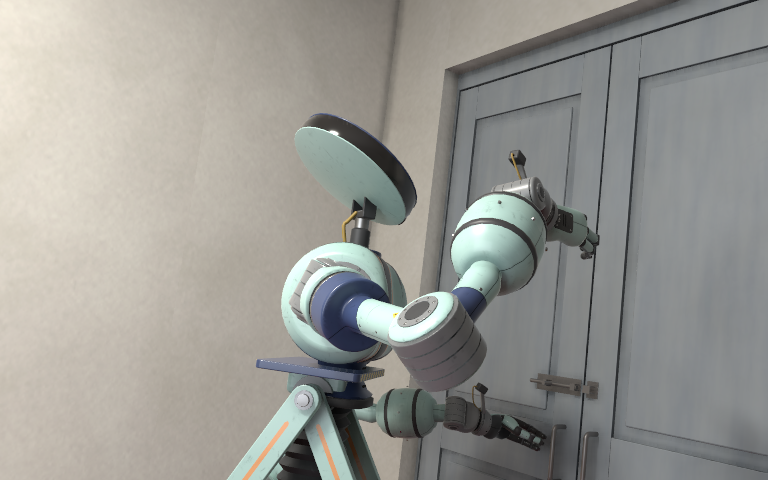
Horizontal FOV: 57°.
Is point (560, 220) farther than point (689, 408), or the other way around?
point (689, 408)

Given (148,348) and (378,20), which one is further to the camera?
(378,20)

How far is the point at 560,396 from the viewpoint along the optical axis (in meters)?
1.762

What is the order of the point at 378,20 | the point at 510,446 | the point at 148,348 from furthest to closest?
the point at 378,20 → the point at 148,348 → the point at 510,446

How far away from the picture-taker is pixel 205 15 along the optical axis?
2138 mm

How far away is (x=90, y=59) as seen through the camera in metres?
1.939

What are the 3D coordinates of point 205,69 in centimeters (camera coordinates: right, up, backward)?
(-54.1, 51.7, -213.2)

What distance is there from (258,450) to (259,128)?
1.255 metres

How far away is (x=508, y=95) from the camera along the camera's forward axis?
211.0cm

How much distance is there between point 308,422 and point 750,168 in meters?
1.043

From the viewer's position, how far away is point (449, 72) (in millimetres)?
2292

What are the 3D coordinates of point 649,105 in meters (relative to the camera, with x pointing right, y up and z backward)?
(0.643, 0.326, -1.703)

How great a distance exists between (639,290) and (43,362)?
4.971 feet

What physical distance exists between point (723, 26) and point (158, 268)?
1584 millimetres

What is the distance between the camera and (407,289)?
2.240 m

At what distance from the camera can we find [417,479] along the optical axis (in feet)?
7.028

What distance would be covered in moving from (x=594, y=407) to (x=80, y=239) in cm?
140.3

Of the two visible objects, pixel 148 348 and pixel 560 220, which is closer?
pixel 560 220

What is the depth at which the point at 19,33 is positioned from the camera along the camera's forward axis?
1.838 m

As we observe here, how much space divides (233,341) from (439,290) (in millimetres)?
656

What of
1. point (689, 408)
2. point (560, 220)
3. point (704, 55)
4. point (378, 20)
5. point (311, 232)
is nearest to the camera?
point (560, 220)

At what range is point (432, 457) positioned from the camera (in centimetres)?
210.4

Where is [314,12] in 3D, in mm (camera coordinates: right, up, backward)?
(-234, 764, -2363)
